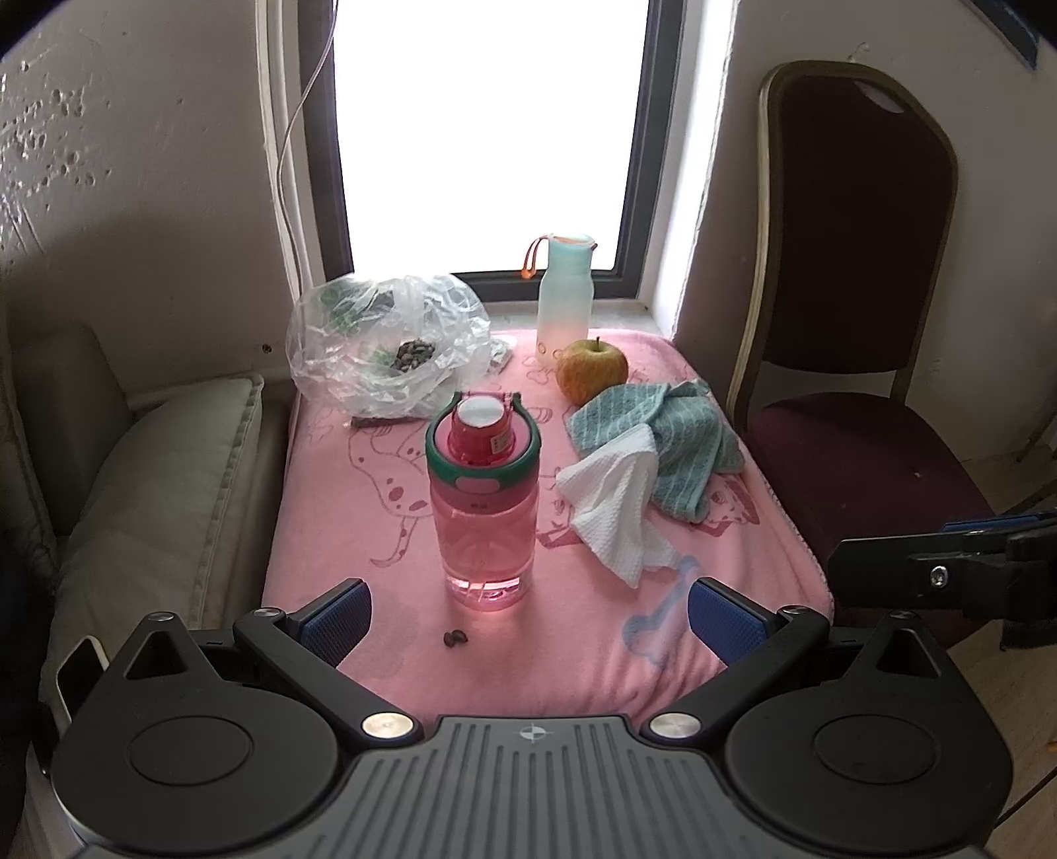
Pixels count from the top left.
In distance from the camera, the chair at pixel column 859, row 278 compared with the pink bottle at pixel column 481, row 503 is farther.
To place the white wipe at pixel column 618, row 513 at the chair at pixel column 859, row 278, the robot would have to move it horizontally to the right in the image.
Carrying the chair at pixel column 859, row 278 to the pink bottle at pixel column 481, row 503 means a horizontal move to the left in the frame.
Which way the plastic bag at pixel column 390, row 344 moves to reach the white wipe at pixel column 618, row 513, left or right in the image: right.
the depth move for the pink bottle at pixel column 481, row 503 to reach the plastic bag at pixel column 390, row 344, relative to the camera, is farther
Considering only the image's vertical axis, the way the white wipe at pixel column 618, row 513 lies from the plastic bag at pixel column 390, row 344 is down.
